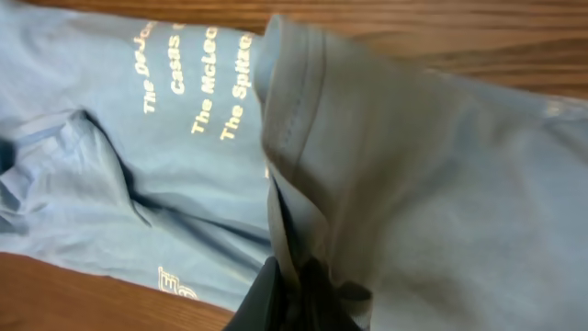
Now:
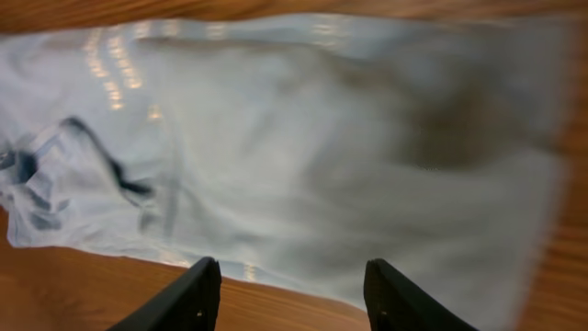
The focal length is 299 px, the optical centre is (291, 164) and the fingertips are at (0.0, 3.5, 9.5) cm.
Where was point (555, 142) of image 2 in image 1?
out of view
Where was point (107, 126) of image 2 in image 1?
[130, 129]
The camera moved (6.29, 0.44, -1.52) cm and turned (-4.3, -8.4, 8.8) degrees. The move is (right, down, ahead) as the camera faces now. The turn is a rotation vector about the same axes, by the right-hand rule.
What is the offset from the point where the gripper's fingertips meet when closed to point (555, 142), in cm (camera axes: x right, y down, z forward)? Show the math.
In image 1: out of view, so can't triangulate
Depth ≈ 13.0 cm
Right of the camera = (x - centre x) * depth / focal length = (555 - 291) * 13.0 / 299 = 11.5 cm
Down from the camera = (y - centre y) * depth / focal length = (142 - 164) * 13.0 / 299 = -1.0 cm
From the fingertips = (right, down, depth) - fingertips = (11.5, -1.0, 13.0) - (0.0, 3.5, 9.5) = (11.5, -4.5, 3.5) cm
Would the fingertips close on that exact spot? no
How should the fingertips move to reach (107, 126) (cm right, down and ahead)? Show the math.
In image 1: (130, 129)
Lens distortion: small
Corrected for the turn = (130, 129) rotated by (4.3, 8.4, -8.8) degrees = (177, 130)
Parallax in x = 177 - 107 = 70 px
Pixels from centre = 177 - 291 = -114 px
Depth = (focal length * move right - pixels from centre * move ahead) / parallax = (299 * 6.29 - (-114) * (-1.52)) / 70 = (1880.71 - 173.28) / 70 = 1707.43 / 70 = 24.4 cm
Right of the camera = (x - centre x) * depth / focal length = (107 - 291) * 24.4 / 299 = -15.0 cm
Down from the camera = (y - centre y) * depth / focal length = (126 - 164) * 24.4 / 299 = -3.1 cm
From the fingertips = (right, down, depth) - fingertips = (-15.0, -3.1, 24.4) - (0.0, 3.5, 9.5) = (-15.0, -6.6, 14.9) cm
Would the fingertips close on that exact spot? no
